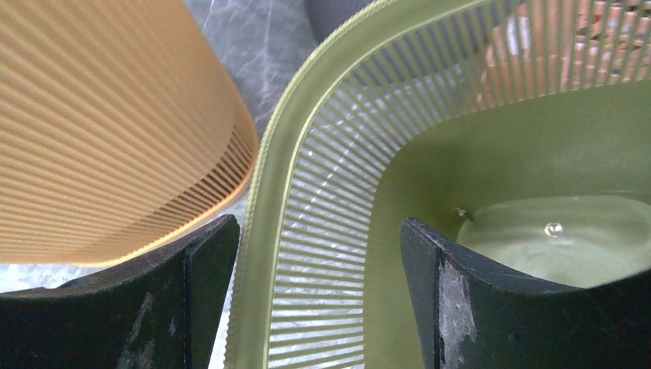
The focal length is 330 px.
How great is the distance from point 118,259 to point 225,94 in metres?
0.208

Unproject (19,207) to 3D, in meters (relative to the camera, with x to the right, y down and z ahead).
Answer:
(-0.160, 0.012, 0.169)

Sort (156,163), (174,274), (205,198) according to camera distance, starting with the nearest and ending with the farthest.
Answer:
(174,274), (156,163), (205,198)

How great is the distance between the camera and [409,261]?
13.1 cm

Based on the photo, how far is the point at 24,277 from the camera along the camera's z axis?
0.333 m

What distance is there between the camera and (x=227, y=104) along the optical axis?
26.4 centimetres

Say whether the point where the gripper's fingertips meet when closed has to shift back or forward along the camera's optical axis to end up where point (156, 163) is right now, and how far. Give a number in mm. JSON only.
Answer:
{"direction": "forward", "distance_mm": 67}

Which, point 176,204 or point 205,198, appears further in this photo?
point 205,198

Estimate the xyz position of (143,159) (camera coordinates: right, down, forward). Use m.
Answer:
(-0.117, -0.014, 0.206)

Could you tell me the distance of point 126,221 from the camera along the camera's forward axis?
24.8cm

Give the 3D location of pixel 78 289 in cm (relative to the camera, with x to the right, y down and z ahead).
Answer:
(-5.1, 2.1, 6.6)

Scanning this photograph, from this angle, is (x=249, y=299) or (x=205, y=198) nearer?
(x=249, y=299)

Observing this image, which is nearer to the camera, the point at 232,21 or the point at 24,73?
the point at 24,73

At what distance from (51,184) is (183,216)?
0.150 metres

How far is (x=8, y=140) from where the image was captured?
0.138 meters

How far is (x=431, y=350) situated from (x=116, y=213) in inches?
8.76

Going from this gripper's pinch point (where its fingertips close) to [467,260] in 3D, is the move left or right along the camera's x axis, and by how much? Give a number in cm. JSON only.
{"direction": "right", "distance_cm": 4.2}

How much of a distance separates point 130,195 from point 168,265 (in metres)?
0.161

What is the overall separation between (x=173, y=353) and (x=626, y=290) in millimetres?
98

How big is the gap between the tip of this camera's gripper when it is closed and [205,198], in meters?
0.197

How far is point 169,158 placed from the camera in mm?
222

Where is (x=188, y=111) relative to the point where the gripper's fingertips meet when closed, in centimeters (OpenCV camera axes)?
(-8.8, -6.5, 6.8)

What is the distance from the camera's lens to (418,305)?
120 mm

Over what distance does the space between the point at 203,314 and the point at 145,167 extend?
13.9 centimetres

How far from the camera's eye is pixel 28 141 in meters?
0.144

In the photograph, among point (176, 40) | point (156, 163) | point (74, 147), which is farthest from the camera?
point (156, 163)

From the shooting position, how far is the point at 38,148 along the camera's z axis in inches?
5.88
